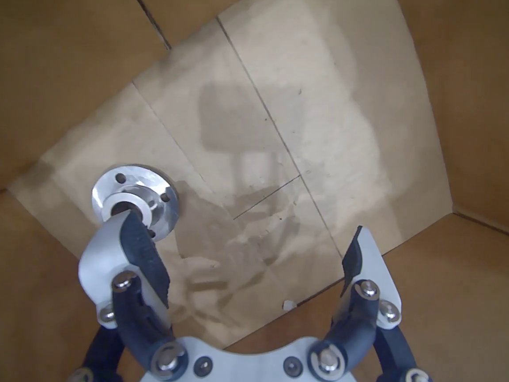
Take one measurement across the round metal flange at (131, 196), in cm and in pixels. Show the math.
True size ≈ 5.6 cm
Edges: (94, 185), (178, 212)
Size in pixels = √((178 - 94)² + (212 - 185)²) = 88 px
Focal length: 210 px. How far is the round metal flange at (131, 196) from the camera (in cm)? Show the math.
Depth = focal length × true size / size in pixels = 210 × 5.6 / 88 = 13.4 cm
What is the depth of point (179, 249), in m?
0.166
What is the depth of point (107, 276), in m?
0.077
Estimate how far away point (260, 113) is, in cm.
14.1
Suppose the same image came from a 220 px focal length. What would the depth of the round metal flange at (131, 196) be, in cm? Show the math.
Depth = focal length × true size / size in pixels = 220 × 5.6 / 88 = 14.0 cm
